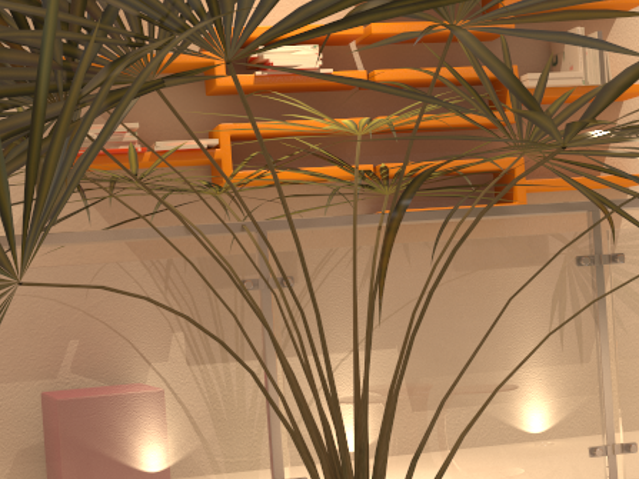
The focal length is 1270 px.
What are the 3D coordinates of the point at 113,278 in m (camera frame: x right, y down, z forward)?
(-0.55, 0.10, 3.36)

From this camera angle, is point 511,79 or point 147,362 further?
point 147,362

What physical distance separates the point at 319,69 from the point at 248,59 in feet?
0.92

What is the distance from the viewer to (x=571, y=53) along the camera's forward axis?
5.12m

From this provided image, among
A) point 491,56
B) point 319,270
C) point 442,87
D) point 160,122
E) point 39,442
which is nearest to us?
point 491,56

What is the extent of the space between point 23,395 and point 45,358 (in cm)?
11

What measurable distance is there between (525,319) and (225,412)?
0.91 m

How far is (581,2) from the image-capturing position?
264cm

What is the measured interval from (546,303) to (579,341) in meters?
0.15

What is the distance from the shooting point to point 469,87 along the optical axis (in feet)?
11.6

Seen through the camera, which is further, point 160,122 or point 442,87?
point 442,87

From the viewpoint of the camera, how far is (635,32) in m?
5.41

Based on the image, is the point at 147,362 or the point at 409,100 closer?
the point at 147,362

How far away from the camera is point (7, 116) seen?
2.51 meters

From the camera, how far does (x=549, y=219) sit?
5264 millimetres

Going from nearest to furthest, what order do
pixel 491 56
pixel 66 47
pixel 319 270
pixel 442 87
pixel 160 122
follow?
pixel 491 56 → pixel 66 47 → pixel 319 270 → pixel 160 122 → pixel 442 87

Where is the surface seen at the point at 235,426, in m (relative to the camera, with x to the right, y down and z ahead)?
(-0.23, 0.51, 3.43)

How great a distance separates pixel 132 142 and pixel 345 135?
889 millimetres

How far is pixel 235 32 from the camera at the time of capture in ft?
6.76

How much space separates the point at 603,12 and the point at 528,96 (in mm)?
1036

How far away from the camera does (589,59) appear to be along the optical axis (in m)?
5.07

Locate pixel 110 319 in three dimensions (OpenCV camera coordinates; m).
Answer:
(-0.56, 0.21, 3.35)

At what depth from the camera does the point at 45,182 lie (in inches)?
64.8
